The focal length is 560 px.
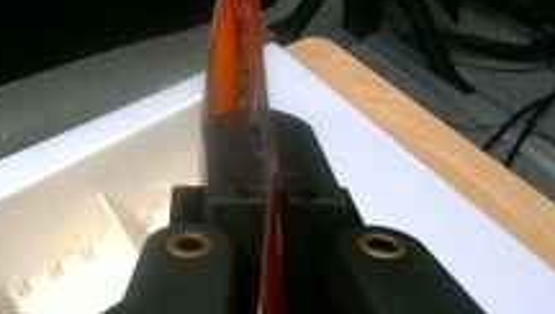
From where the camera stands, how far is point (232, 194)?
0.266 feet

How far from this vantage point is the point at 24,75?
134.1 cm

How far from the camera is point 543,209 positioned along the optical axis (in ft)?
1.561

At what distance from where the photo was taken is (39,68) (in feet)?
4.432

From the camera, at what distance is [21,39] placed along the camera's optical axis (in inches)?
49.94

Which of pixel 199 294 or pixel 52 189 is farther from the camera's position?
pixel 52 189

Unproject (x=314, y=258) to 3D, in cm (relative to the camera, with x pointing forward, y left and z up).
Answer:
(8.2, -0.5, -1.4)

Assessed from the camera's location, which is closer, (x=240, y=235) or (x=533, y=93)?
(x=240, y=235)

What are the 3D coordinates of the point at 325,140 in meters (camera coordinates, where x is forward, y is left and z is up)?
(0.498, -0.039, 0.015)

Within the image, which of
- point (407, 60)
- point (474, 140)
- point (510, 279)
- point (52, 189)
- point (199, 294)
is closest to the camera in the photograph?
point (199, 294)

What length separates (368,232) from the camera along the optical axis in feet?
0.252

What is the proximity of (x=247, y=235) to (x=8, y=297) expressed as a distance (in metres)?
0.361

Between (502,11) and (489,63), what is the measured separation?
15.8cm

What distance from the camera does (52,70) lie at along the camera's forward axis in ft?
4.856

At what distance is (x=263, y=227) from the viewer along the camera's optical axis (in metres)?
0.081

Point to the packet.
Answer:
(237,3)

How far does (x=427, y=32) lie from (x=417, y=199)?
44.89 inches
